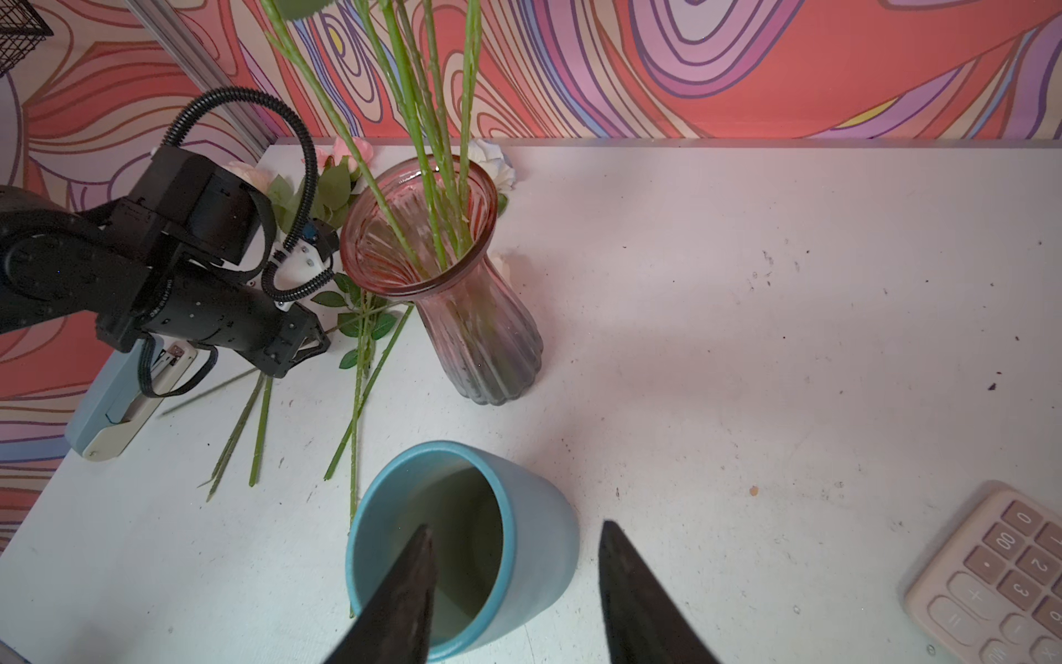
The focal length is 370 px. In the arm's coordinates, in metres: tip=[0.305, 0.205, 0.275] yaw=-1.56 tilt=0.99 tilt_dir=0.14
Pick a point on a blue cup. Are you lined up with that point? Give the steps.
Blue cup: pixel (506, 503)
Spot straight below the gripper: (572, 551)
Error right in the image ≈ -0.013 m
Error up in the image ≈ 0.013 m
Image right, in the arm's axes = (cos(yaw), sin(yaw)) = (cos(-1.56), sin(-1.56)) = (0.011, -1.000)
Image up, in the arm's axes = (-sin(yaw), cos(yaw)) = (1.000, 0.011)
Move = error right × image right + error up × image up = -0.013 × (0.011, -1.000) + 0.013 × (1.000, 0.011) = (0.013, 0.013) m
Target = tip + move = (0.305, 0.205) + (0.013, 0.013) = (0.318, 0.218) m
Length of the move = √(0.013² + 0.013²) = 0.018 m
Lined up (within 0.02 m)? 0.018 < 0.02, so yes
